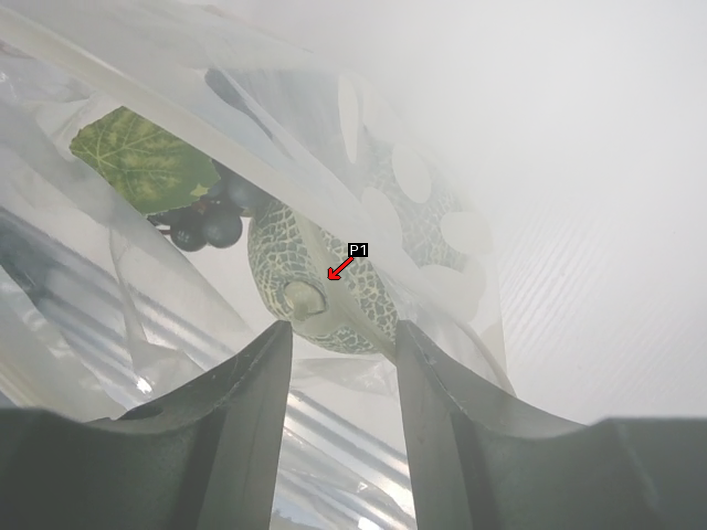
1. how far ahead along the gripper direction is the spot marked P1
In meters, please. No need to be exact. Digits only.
0.02
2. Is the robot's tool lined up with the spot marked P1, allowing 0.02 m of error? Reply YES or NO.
YES
